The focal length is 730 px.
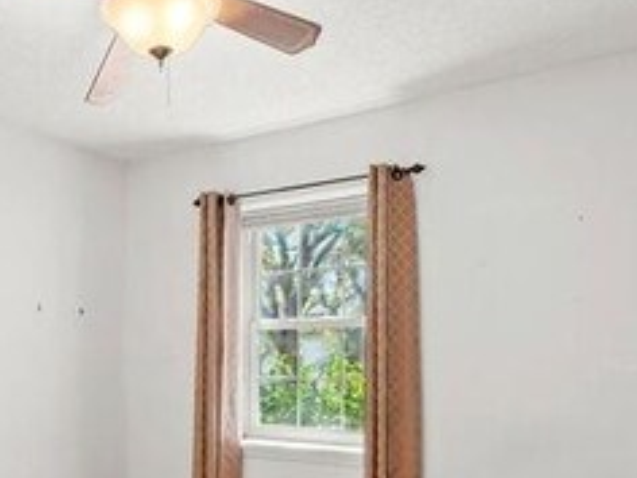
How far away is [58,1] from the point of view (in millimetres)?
2435

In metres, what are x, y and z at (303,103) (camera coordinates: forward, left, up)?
(3.69, 0.11, 0.61)

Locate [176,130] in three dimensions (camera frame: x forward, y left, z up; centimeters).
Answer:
(391, 76, 56)

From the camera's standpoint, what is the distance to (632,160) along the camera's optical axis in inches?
135

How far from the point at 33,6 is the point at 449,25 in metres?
1.49

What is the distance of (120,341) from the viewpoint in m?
4.20

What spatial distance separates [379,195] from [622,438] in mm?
1430

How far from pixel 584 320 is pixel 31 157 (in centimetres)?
266

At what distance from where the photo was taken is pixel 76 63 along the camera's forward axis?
2.93 meters

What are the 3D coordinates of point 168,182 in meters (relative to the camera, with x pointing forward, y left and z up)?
(4.28, 0.89, 0.33)

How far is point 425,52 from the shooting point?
324 cm

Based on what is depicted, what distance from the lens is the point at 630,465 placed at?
323 centimetres

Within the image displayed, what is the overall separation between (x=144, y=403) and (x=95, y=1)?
7.98 ft

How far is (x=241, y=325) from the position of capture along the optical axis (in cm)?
407

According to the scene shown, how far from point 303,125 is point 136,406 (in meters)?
1.82

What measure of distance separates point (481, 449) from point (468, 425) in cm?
12

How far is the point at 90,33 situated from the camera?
2.69 metres

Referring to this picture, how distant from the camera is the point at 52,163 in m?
3.81

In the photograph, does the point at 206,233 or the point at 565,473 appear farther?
the point at 206,233

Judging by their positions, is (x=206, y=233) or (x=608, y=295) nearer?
(x=608, y=295)
